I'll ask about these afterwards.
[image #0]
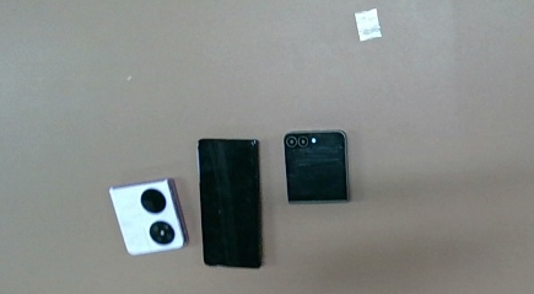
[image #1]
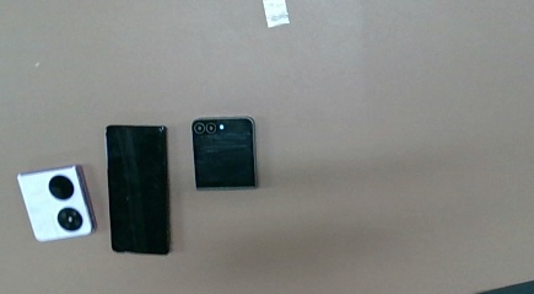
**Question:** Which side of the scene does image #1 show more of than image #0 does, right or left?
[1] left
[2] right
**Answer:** [2]

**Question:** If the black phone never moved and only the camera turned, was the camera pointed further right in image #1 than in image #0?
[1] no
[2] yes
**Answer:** [2]

